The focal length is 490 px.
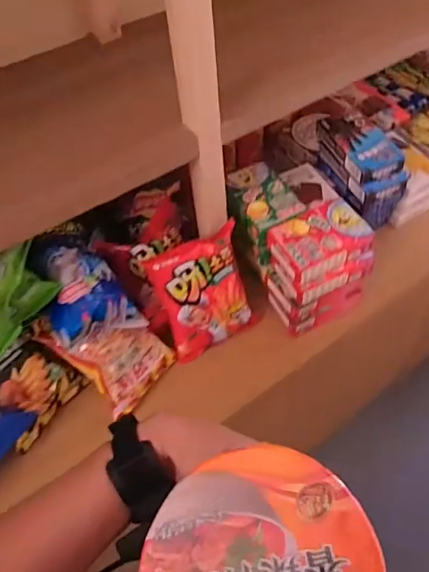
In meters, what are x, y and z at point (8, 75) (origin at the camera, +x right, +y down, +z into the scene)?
(-0.303, -0.314, 0.745)

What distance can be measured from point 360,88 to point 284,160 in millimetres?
231

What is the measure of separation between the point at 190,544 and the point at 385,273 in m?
0.77

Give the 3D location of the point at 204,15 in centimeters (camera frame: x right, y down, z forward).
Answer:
(-1.0, -27.5, 48.8)

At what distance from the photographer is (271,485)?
293 millimetres

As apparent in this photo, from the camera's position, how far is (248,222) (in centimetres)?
77.1

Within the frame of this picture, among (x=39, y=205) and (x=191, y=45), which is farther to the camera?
(x=39, y=205)

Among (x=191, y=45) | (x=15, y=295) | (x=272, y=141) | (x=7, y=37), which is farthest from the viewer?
(x=272, y=141)

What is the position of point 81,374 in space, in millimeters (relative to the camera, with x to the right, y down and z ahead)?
(-202, 136, 793)

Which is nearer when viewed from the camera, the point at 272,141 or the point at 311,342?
the point at 311,342

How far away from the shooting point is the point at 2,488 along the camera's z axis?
72.7 cm

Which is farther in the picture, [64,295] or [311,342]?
[311,342]

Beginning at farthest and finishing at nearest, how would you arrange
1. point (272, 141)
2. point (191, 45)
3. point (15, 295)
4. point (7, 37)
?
point (272, 141) → point (7, 37) → point (15, 295) → point (191, 45)

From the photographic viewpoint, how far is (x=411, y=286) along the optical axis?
1005 mm

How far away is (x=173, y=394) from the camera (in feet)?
2.49

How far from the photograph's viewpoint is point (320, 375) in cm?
90.3

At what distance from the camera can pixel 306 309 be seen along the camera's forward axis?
763 millimetres

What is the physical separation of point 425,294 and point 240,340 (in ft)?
1.64

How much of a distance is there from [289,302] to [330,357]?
0.19m

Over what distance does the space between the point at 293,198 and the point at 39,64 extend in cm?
43.9

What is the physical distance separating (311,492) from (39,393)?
55.0cm

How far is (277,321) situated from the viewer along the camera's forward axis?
80.1 cm

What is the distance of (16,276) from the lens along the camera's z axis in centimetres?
61.1
